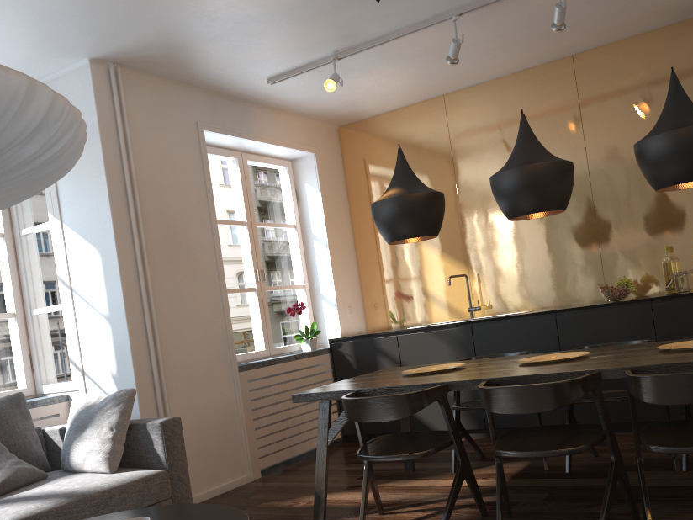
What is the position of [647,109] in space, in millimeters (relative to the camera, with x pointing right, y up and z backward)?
(2197, 1089, -5613)

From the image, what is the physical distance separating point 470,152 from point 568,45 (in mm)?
1121

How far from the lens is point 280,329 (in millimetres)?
52064

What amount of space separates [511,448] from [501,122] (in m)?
3.65

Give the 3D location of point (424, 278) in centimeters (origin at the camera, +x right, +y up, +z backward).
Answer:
(68, -17, -652)

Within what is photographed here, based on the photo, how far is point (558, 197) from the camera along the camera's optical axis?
366 cm

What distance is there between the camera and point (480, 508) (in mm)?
3472

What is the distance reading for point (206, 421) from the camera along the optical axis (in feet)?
15.8

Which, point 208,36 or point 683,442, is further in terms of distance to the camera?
point 208,36

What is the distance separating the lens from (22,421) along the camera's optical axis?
13.1ft

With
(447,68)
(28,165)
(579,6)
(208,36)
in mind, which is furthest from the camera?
(447,68)

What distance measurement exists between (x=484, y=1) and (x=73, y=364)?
335 centimetres

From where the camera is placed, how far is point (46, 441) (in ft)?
13.8

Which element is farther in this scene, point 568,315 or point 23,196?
point 568,315

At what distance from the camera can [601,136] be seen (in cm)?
577

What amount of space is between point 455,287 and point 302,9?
2884mm

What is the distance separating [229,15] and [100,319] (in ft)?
6.35

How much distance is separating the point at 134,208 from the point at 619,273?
3.57 metres

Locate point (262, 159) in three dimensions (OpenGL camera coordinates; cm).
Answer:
(-70, 83, -627)

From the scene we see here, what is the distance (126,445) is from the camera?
152 inches

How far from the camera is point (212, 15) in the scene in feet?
13.8

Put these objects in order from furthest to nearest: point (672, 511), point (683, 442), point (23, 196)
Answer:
point (672, 511)
point (683, 442)
point (23, 196)
